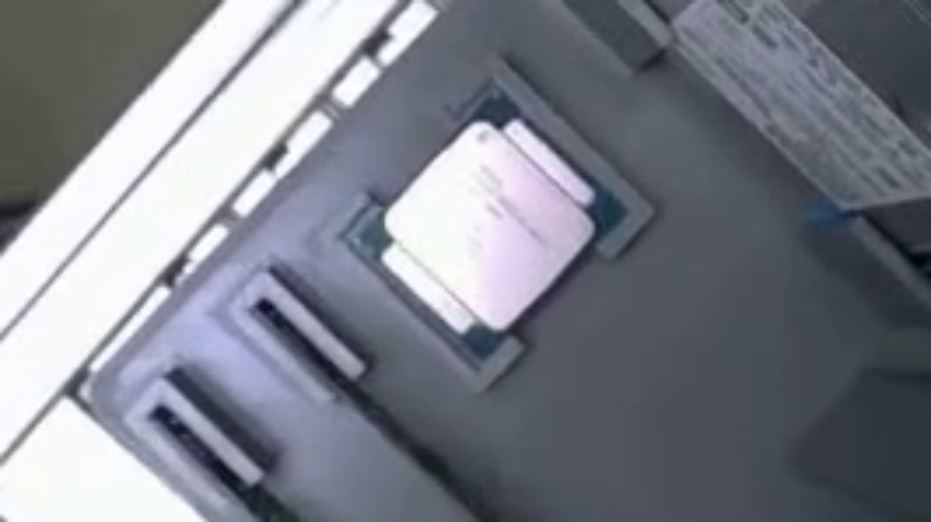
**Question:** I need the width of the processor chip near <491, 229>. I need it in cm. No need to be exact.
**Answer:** 5 cm

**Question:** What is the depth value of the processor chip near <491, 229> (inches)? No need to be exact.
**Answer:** 13 in

